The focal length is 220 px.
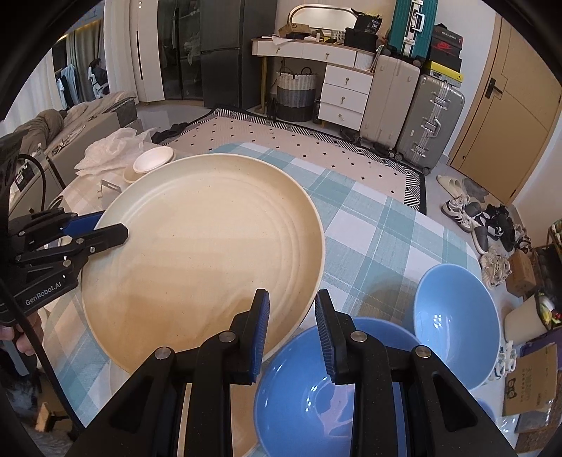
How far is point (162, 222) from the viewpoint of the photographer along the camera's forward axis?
7.19 inches

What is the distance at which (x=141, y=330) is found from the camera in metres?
0.131

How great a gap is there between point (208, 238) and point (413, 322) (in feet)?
0.749

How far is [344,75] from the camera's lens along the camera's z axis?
1.359 meters

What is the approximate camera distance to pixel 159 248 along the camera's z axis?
0.174 m

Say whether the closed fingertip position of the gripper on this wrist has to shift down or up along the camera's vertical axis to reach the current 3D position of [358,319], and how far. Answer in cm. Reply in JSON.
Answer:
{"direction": "down", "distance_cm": 4.1}

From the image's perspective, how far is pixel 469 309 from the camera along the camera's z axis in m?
0.253

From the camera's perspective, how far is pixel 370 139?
166.1 cm

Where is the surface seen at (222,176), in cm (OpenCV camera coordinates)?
(-6.7, -6.5, 19.9)

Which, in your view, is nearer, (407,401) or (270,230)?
(407,401)

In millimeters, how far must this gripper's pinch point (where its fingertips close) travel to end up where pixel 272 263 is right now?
48

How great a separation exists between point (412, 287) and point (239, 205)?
31.8cm

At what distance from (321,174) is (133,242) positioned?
433 millimetres

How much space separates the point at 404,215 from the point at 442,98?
1489 mm

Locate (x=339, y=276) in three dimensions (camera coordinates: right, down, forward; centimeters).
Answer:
(7.9, 5.5, 33.7)

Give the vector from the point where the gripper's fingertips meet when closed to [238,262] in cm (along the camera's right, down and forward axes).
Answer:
(-4.4, -2.0, 4.5)

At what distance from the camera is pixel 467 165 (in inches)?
67.19

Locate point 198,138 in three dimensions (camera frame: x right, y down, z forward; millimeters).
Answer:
(-797, -899, 1596)

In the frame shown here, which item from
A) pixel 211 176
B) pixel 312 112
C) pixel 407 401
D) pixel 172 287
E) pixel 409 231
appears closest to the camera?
pixel 407 401

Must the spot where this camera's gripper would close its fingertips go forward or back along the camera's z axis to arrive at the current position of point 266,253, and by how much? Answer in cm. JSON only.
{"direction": "forward", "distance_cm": 4.6}

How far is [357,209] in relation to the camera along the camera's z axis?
43.6 centimetres

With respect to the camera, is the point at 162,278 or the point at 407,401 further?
the point at 162,278

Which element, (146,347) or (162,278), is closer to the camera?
(146,347)

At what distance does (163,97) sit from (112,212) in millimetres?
3407

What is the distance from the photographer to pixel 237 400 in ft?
0.671

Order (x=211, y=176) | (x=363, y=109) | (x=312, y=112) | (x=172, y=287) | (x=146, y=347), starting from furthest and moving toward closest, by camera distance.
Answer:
(x=312, y=112) → (x=363, y=109) → (x=211, y=176) → (x=172, y=287) → (x=146, y=347)

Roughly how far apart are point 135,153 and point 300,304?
0.958 metres
